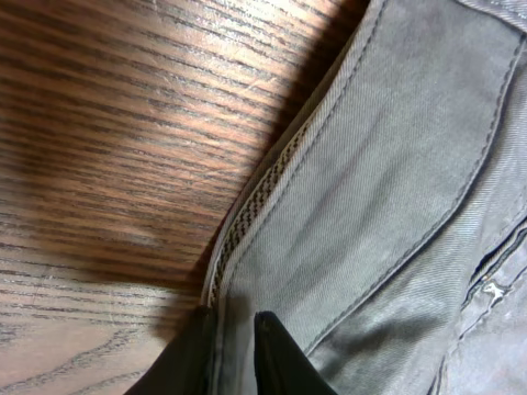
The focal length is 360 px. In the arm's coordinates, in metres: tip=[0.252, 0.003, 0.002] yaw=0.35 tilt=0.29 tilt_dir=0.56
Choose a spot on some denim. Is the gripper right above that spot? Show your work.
Denim: at (429, 180)
Where the gripper would land: (222, 297)
Gap right in the picture ≈ 0.069 m
Gap up in the picture ≈ 0.030 m
Picture right, in the arm's axes = (cos(yaw), sin(yaw)) = (cos(0.35), sin(0.35)) = (0.939, 0.343)
Picture up, in the arm's axes = (-sin(yaw), cos(yaw)) = (-0.343, 0.939)
Move = gap right × picture right + gap up × picture up = 0.069 × (0.939, 0.343) + 0.030 × (-0.343, 0.939) = (0.055, 0.052) m
New position = tip + move = (0.252, 0.003) + (0.055, 0.052) = (0.307, 0.055) m
Length of the move = √(0.055² + 0.052²) = 0.076 m
Lined up (within 0.02 m)? 0.076 ≥ 0.02, so no
